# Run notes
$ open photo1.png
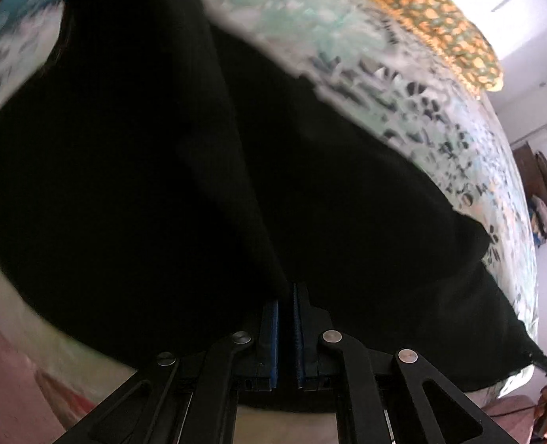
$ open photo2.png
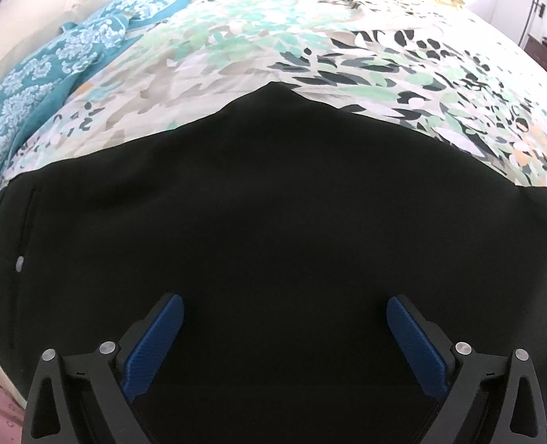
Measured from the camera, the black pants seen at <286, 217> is 4.8 inches away.
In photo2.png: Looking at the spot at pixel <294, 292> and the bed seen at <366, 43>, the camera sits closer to the spot at pixel <294, 292>.
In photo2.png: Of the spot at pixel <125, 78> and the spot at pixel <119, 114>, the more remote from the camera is the spot at pixel <125, 78>.
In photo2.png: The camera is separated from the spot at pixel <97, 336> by 4.0 inches.
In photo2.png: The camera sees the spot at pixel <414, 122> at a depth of 7.0 inches.
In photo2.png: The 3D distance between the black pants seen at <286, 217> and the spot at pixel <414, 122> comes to 6.1 inches.
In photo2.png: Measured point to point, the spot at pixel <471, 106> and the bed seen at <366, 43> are 7.0 inches apart.
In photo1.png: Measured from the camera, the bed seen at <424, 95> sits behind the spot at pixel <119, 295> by 11.3 inches.
